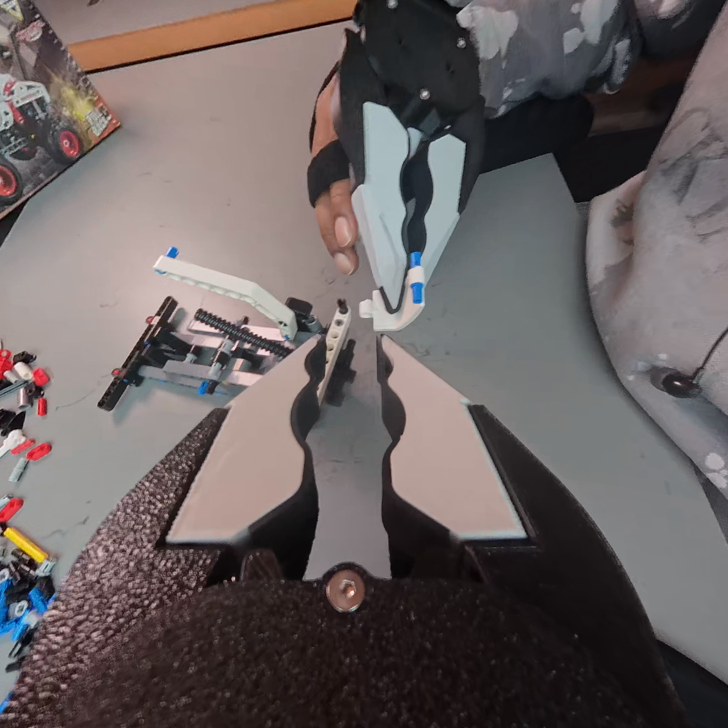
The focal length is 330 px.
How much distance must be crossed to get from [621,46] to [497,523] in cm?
40.0

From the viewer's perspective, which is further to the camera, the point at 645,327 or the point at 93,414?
the point at 93,414

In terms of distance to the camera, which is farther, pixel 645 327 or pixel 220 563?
pixel 645 327

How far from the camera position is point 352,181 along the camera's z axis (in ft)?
0.588

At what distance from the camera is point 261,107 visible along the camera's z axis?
0.429 m

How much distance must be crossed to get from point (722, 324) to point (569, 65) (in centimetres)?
24.6

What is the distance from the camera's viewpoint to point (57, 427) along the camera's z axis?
0.826 ft

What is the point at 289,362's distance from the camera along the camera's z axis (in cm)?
11.5

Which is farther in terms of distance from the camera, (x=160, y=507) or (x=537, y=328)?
(x=537, y=328)

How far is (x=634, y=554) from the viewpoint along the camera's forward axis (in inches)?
6.73

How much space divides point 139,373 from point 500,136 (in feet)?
1.208

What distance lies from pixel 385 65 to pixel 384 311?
0.120m

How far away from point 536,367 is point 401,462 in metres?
0.183

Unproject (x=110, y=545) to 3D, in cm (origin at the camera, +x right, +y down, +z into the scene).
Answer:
(-4.6, 3.3, 5.9)

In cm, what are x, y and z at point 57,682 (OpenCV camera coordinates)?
(-4.2, 4.3, 4.3)

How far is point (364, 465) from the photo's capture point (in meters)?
0.210

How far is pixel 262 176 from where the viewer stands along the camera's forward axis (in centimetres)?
36.5

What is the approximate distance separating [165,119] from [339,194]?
42.2 cm

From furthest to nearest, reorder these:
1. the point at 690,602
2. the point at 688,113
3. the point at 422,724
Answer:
the point at 688,113 → the point at 690,602 → the point at 422,724

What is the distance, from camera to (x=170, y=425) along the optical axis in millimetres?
240

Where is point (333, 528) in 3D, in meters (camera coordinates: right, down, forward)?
(-0.018, 0.098, 0.195)

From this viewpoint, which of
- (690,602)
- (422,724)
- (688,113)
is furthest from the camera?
(688,113)

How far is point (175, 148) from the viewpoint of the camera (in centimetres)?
41.3
